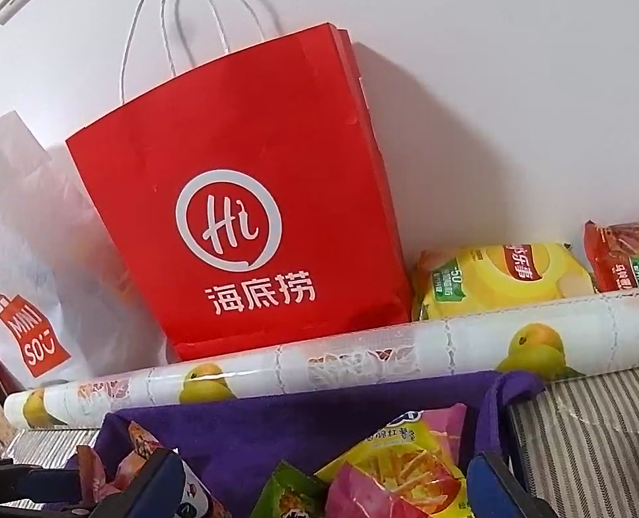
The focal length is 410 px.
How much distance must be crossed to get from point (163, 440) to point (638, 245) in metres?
0.466

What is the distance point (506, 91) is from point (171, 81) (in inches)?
10.91

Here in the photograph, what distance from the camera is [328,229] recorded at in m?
0.290

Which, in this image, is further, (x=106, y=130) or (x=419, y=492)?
(x=106, y=130)

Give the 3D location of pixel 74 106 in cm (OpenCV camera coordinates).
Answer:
(-26.5, -18.3, 37.1)

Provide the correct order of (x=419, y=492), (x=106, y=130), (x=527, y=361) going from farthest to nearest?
1. (x=106, y=130)
2. (x=527, y=361)
3. (x=419, y=492)

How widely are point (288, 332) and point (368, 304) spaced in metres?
0.072

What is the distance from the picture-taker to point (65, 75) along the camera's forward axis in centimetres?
35.4

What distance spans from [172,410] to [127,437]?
0.180 ft

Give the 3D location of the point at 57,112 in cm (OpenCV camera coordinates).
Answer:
(-29.2, -18.4, 37.5)

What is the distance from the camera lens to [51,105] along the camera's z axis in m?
0.371

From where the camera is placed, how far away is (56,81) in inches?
14.09

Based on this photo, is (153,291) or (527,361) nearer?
(527,361)

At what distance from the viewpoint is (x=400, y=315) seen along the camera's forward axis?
317 mm

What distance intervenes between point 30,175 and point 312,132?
0.272 meters

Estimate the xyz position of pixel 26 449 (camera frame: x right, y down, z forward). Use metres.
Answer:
(-0.363, 0.208, 0.362)

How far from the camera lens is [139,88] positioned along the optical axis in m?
0.360

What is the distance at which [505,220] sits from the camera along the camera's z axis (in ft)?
1.242

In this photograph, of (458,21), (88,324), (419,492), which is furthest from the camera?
(88,324)

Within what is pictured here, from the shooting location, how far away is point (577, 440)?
212 millimetres

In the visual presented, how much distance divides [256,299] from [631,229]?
355 mm

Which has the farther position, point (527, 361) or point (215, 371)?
point (215, 371)

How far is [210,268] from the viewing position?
321mm
